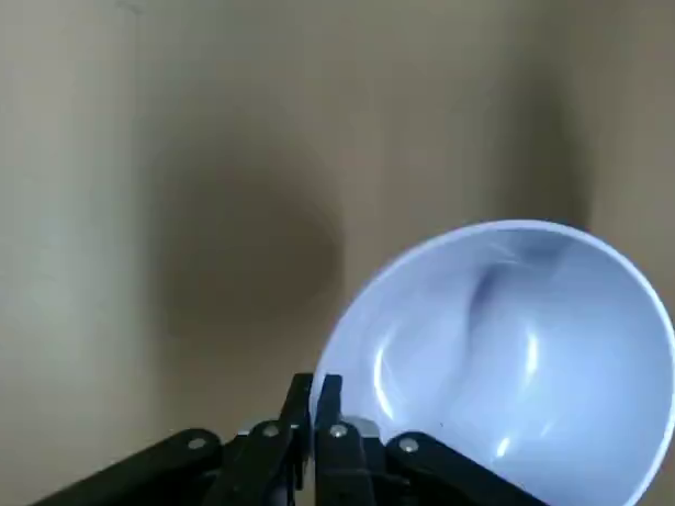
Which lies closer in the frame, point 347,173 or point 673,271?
point 347,173

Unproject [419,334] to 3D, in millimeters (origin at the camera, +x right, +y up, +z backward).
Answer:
(36, -35, -185)

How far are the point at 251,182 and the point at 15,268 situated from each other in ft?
0.45

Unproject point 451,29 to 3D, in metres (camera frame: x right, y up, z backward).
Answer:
(0.068, 0.133, -0.252)

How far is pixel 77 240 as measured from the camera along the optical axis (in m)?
0.24

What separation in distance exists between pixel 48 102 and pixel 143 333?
0.441 feet

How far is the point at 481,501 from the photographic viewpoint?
82 millimetres

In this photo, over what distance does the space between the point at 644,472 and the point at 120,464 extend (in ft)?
0.59

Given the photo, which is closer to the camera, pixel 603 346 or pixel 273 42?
pixel 603 346

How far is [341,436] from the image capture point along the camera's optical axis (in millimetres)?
105

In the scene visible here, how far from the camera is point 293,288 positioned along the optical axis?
0.860 ft

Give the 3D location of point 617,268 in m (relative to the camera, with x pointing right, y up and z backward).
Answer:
(0.099, -0.005, -0.148)

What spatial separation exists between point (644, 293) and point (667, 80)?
8.41 inches

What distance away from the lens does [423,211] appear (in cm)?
26.7

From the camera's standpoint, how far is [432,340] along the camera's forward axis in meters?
0.19

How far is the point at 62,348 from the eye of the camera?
0.804 feet

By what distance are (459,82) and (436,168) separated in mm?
53

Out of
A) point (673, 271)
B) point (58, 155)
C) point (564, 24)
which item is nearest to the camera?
point (58, 155)

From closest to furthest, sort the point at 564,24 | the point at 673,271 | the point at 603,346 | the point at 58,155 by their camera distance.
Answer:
1. the point at 603,346
2. the point at 58,155
3. the point at 564,24
4. the point at 673,271

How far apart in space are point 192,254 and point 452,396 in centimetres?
16.2

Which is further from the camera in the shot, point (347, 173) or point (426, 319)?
point (347, 173)

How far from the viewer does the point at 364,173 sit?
0.845 feet

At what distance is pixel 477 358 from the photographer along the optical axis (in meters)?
0.19
